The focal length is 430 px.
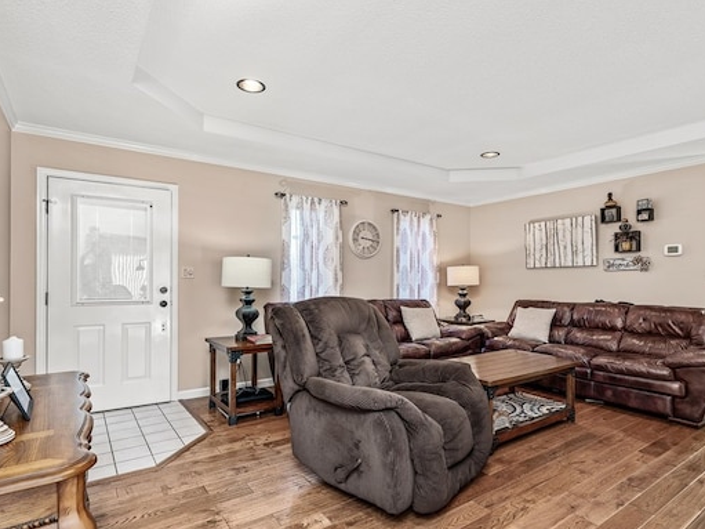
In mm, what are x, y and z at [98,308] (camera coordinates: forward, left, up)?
(3729, 2146, -376)

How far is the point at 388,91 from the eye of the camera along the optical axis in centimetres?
301

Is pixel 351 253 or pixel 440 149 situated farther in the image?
pixel 351 253

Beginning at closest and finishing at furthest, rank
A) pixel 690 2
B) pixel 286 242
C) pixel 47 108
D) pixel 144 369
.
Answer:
pixel 690 2, pixel 47 108, pixel 144 369, pixel 286 242

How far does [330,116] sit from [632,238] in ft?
11.5

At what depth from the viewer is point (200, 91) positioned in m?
3.08

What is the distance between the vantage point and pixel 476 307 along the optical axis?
6338 mm

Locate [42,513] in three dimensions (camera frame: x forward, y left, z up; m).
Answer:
(1.15, 0.81, -0.65)

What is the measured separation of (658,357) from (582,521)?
2466 millimetres

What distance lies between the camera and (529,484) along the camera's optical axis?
2.37 meters

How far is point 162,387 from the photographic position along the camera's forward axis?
156 inches

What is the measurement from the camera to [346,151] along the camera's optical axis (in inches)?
171

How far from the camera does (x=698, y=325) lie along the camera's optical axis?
3.79m

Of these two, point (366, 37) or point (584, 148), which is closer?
point (366, 37)

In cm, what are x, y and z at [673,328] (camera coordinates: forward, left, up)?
(394, -307, -61)

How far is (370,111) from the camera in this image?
337cm

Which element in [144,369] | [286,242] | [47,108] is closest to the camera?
[47,108]

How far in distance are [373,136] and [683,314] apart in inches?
133

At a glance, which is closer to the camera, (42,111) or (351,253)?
(42,111)

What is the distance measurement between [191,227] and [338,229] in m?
1.62

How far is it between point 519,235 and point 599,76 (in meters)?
3.23

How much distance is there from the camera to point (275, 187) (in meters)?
4.66

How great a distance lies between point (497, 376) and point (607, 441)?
36.7 inches
